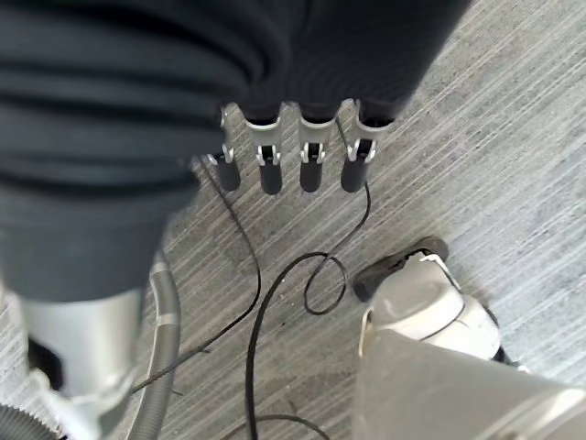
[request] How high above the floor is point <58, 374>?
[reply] 20.6 in.
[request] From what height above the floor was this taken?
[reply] 22.7 in.
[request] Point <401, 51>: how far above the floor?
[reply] 19.8 in.
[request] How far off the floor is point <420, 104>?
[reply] 0.0 in.
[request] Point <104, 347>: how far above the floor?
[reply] 20.5 in.
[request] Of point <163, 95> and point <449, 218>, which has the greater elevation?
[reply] Point <163, 95>.
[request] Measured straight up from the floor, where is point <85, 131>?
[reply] 21.2 in.
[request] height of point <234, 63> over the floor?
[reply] 20.6 in.
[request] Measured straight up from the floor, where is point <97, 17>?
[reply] 21.3 in.
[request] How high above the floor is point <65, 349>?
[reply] 20.7 in.
